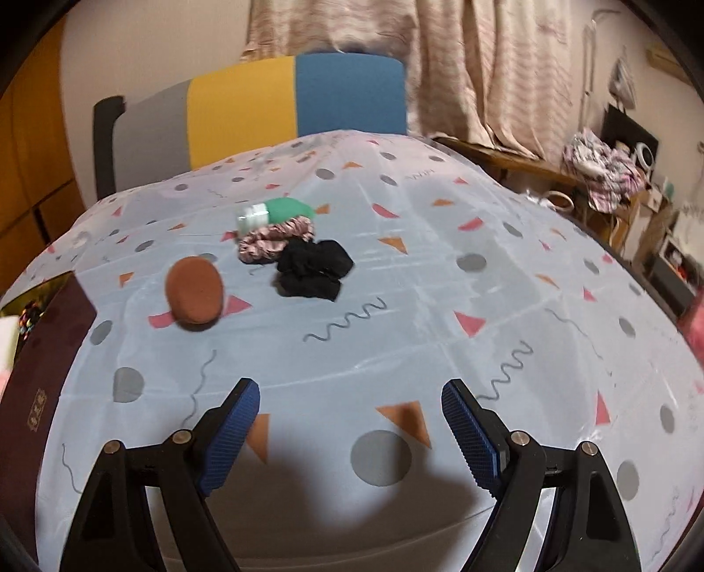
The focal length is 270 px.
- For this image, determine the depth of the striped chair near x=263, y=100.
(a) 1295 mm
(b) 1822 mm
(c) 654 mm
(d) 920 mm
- (c)
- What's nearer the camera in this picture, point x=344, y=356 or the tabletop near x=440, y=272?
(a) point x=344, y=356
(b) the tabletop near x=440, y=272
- (a)
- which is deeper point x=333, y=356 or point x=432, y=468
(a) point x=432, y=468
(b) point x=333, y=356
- (b)
